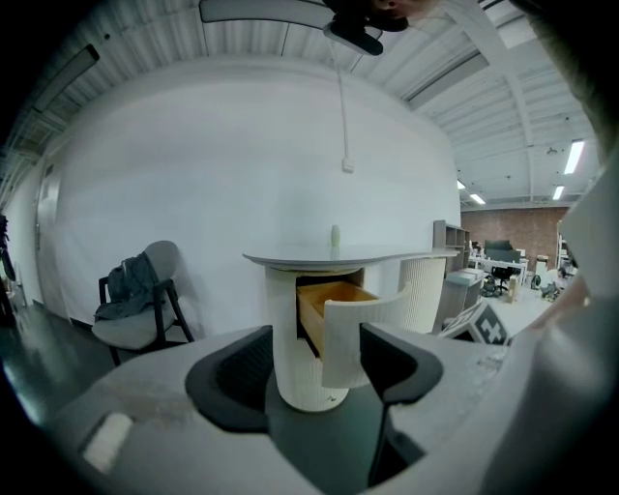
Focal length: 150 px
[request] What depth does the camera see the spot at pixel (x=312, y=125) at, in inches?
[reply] 32.5 in
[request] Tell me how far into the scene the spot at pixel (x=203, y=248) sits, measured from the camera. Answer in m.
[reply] 0.714 m
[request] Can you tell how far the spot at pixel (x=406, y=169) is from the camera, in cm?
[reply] 108.6 cm
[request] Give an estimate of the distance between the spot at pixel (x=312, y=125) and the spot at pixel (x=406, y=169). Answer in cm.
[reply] 89.6 cm
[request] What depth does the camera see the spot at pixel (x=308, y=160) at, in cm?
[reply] 83.9 cm
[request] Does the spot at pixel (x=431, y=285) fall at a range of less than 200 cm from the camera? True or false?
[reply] true
